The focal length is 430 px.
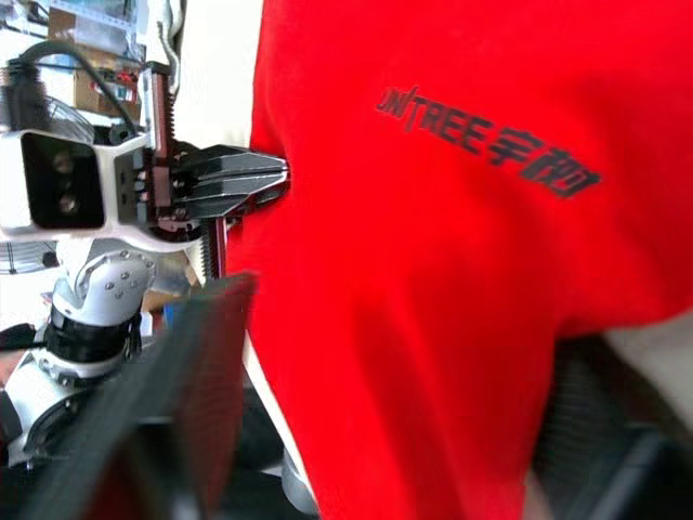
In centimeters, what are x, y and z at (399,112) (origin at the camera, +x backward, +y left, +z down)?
(-10.6, -1.3, -3.6)

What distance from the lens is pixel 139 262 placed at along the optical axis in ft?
1.005

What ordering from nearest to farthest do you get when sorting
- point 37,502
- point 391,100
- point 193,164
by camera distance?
point 37,502
point 391,100
point 193,164

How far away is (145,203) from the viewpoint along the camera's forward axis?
0.671ft

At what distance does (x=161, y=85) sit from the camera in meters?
0.198

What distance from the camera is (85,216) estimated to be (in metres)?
0.196

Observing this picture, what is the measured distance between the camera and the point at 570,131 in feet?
0.232

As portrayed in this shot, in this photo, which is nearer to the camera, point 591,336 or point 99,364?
point 591,336

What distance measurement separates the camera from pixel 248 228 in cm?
20.0

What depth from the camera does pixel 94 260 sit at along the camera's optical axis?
0.291 meters

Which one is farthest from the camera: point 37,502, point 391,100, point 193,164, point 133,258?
point 133,258

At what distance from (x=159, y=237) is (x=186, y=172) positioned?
0.040 m

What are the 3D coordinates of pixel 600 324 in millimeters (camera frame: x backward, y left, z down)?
(-69, -42, 11)

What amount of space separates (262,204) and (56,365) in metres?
0.258

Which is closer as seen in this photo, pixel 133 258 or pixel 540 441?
pixel 540 441

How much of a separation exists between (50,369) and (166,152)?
23.7 cm

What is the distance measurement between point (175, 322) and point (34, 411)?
325 mm

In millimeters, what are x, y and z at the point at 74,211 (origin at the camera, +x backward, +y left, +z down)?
(-192, 125, -21)

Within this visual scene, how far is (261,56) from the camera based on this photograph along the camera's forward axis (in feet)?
0.613

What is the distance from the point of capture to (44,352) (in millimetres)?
331

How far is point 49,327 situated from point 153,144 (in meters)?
0.219

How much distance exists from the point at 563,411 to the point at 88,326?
34.3 centimetres

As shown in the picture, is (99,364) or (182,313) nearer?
(182,313)
